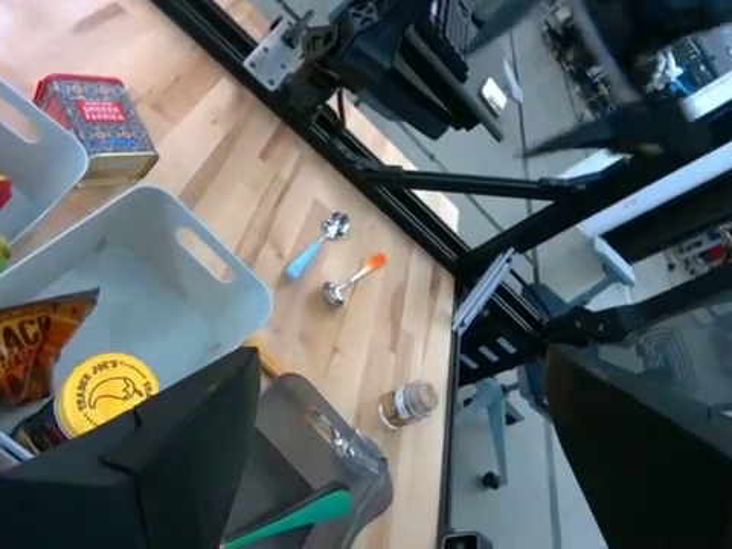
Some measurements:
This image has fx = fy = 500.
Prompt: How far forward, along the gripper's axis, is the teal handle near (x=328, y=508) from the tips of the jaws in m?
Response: 0.216 meters

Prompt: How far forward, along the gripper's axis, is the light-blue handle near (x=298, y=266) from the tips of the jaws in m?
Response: 0.413 meters

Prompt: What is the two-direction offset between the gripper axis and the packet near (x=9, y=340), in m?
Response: Left by 0.199 meters; down by 0.066 meters

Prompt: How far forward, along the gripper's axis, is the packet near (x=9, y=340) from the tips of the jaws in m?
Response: 0.140 meters

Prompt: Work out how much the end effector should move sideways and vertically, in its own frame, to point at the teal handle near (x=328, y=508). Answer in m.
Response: Left by 0.035 meters; down by 0.257 meters

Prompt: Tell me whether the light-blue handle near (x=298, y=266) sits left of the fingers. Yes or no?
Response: Yes

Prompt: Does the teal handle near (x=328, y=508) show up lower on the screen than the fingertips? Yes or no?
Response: Yes

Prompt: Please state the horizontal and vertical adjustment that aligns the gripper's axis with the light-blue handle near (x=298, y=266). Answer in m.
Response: Left by 0.077 meters; down by 0.114 meters

